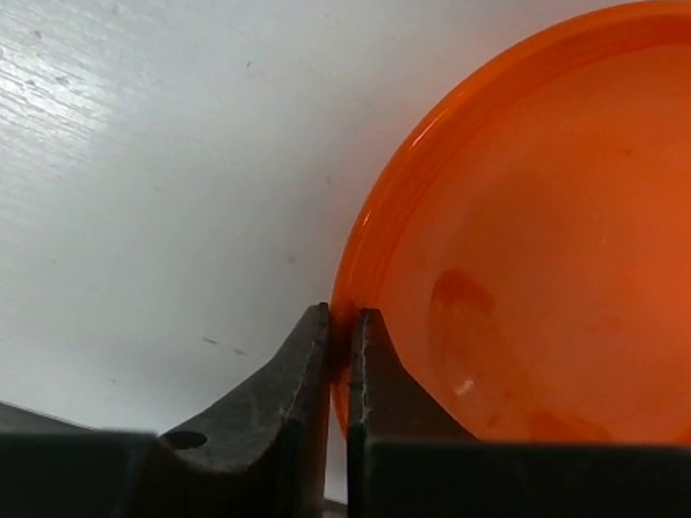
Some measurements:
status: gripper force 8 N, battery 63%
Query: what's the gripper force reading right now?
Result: the gripper force is 8 N.
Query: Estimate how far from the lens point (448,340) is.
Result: 16.5 cm.
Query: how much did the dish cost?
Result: can't tell from a photo
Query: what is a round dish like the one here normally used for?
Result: holding or serving food
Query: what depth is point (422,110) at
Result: 14.7 cm.
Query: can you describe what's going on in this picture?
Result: a dark gripper is reaching down with its two fingers around the rim of a shiny orange dish, which is cut off by the right side of the view. the dish sits on a whitish surface with some scuffs and small dark marks. there's a darker area past the edge of the surface at the lower left.
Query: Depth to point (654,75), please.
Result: 14.7 cm or so.
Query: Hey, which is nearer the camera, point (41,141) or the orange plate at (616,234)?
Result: point (41,141)
